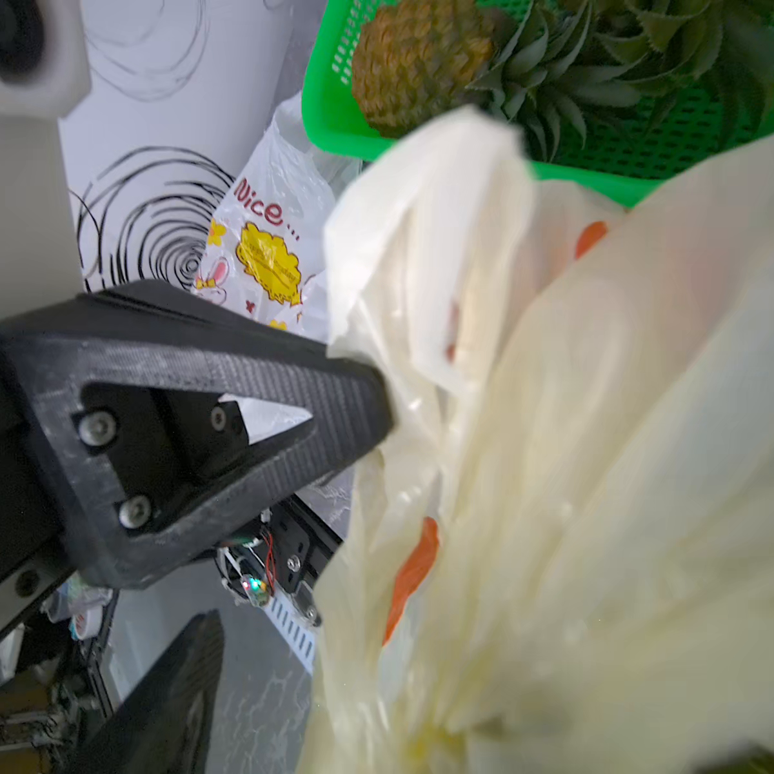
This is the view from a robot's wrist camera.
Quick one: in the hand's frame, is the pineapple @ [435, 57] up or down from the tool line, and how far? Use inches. The up/down offset of the pineapple @ [435, 57] from the tool axis, in the gripper's own frame, is 5.7 in up.
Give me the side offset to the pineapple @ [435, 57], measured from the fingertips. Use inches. 2.4 in right to line up with the pineapple @ [435, 57].
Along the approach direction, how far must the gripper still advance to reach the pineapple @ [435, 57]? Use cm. It's 30.3 cm.
